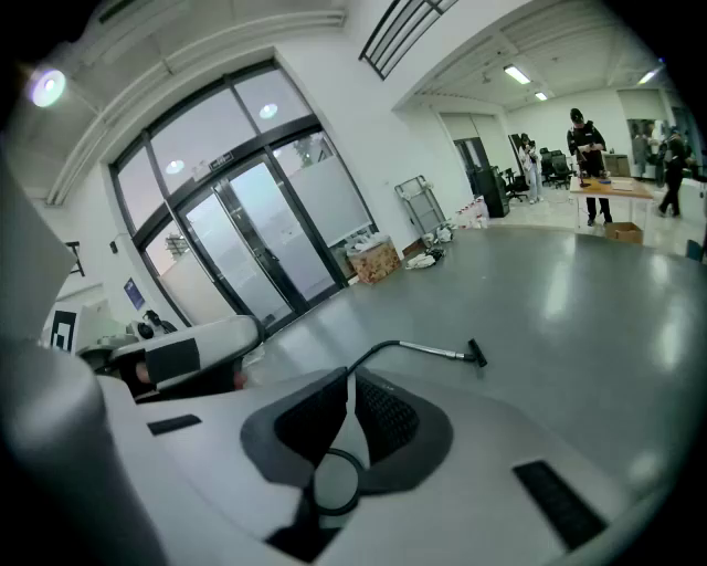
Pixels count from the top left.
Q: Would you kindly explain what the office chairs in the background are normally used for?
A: Office chairs are normally used for sitting on while working at a desk.
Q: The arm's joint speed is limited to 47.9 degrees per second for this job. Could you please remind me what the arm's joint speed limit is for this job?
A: The arm's joint speed limit is 47.9 degrees per second.
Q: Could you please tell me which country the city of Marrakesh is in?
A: Morocco
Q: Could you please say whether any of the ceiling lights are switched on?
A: Yes, some of the ceiling lights are switched on.
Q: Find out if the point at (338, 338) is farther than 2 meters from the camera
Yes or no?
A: no
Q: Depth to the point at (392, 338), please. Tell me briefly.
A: It's about 1.29 meters away.
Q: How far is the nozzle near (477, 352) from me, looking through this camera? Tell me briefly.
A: It's 0.78 meters away.
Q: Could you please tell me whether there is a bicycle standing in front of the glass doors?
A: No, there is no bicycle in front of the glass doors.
